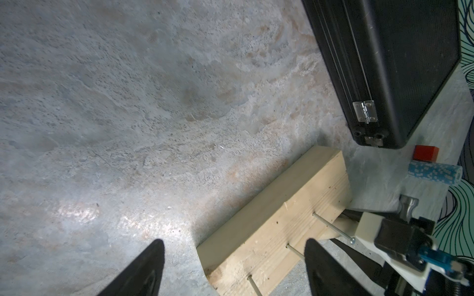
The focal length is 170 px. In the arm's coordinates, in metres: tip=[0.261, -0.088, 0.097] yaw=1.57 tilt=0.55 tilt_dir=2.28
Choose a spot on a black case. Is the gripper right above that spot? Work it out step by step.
Black case: at (384, 64)
Where the gripper would land: (198, 192)
Gap right in the image ~ 0.198 m
Gap up in the image ~ 0.129 m
Image right, in the arm's axes = (cos(yaw), sin(yaw)) = (cos(1.57), sin(1.57)) = (0.001, 1.000)
Image up, in the arm's axes = (-sin(yaw), cos(yaw)) = (-1.000, 0.001)
Move = gap right * image right + gap up * image up = 0.198 * (0.001, 1.000) + 0.129 * (-1.000, 0.001) = (-0.129, 0.198) m
Target = tip + move = (0.261, -0.088) + (-0.129, 0.198) = (0.132, 0.110) m
Distance to move = sqrt((-0.129)**2 + 0.198**2) = 0.236 m
Lined up (within 0.02 m)? 0.236 >= 0.02, so no
